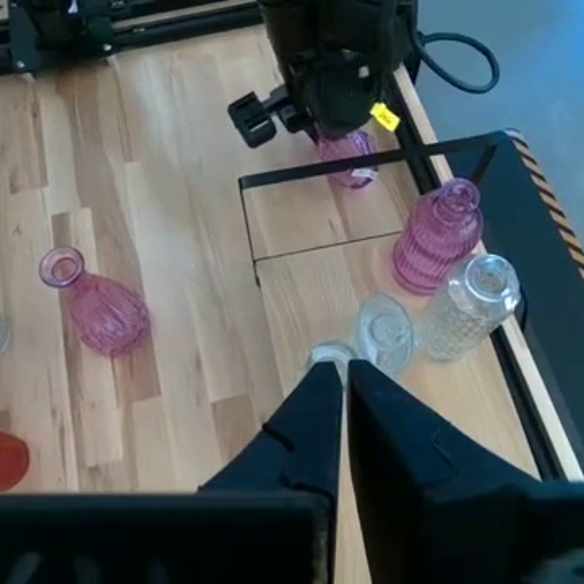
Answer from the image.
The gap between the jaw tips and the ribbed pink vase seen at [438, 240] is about 334 mm.
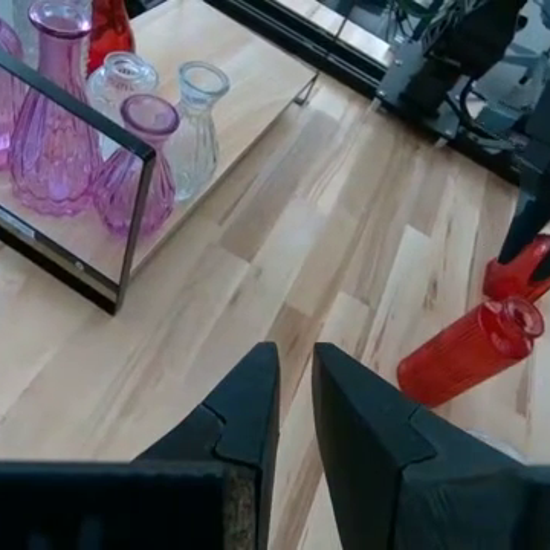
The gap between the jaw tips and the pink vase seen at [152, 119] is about 244 mm.
